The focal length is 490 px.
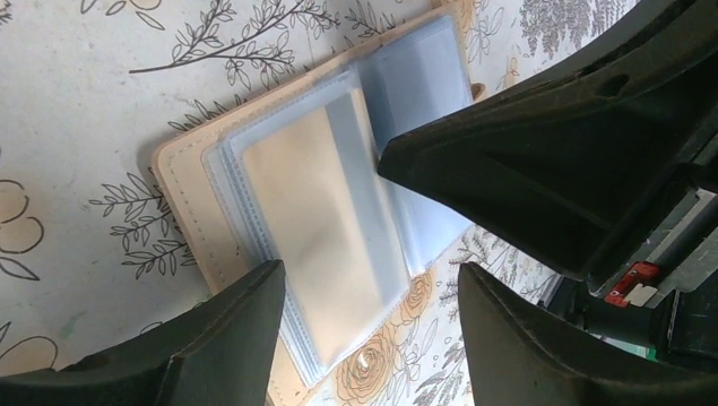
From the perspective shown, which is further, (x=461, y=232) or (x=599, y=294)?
(x=461, y=232)

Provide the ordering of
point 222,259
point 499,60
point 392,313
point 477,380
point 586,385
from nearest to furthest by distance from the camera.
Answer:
point 586,385 → point 477,380 → point 222,259 → point 392,313 → point 499,60

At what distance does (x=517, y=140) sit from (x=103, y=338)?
0.128 m

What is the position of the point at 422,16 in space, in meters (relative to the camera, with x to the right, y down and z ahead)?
(0.027, -0.080, 0.207)

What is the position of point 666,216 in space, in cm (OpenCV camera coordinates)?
(8.6, 0.4, 13.1)

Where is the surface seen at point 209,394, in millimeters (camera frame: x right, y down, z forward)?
(-25, 32, 82)

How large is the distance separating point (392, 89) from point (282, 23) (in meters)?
0.053

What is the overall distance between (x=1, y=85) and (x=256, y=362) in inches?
3.09

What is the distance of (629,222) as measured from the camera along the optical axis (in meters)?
0.143

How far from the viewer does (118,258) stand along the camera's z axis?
4.81 inches

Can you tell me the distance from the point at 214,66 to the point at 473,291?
0.093 metres

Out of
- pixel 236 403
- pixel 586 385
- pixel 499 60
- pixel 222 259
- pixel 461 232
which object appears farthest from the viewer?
pixel 499 60

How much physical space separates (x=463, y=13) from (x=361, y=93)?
0.303 feet

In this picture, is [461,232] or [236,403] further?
[461,232]

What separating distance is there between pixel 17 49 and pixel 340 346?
0.424ft

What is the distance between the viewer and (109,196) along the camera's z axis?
11.9 centimetres

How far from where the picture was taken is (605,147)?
144 millimetres

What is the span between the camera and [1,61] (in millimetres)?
101

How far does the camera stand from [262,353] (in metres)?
0.119

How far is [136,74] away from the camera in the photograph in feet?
0.397

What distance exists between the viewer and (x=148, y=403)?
2.40 inches

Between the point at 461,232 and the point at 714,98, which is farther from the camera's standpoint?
the point at 461,232

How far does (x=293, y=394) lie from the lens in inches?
6.56
